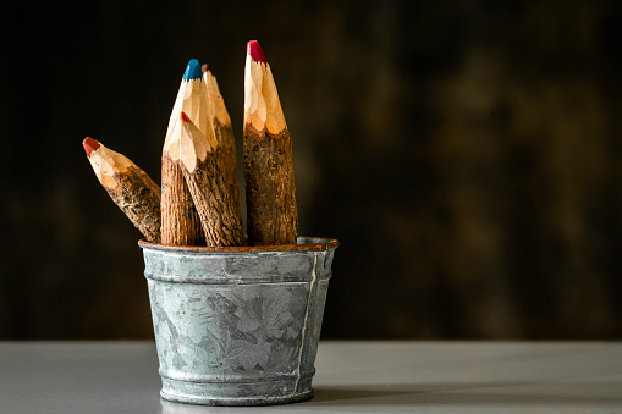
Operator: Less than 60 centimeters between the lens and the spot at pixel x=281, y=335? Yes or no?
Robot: yes
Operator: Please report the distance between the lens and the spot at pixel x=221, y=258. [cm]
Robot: around 47.3 centimeters
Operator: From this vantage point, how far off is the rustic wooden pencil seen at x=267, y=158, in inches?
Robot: around 19.1 inches
